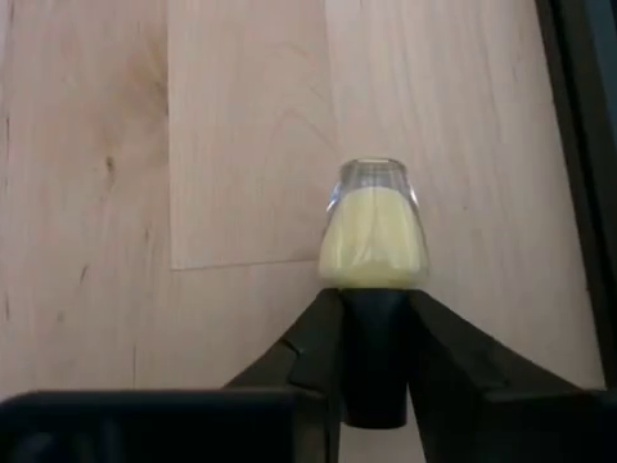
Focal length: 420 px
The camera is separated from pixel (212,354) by 84 mm.
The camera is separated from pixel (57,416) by 36 mm.
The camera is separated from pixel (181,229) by 89 mm.
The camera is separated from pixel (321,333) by 77 mm.
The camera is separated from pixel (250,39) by 93 mm.
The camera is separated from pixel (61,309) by 87 mm.
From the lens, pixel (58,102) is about 92 mm away.
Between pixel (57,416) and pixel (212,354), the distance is 49 mm.
